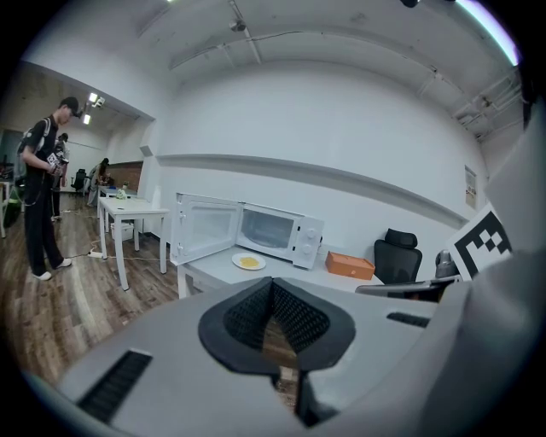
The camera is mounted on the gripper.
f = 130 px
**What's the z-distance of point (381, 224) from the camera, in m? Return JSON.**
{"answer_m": 1.127}

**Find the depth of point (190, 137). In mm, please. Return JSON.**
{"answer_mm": 1470}

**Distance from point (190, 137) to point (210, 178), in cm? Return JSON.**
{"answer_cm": 70.5}

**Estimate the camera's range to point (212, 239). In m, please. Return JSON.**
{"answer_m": 0.536}

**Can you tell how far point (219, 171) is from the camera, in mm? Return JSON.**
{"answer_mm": 1533}

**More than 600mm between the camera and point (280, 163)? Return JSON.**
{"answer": true}

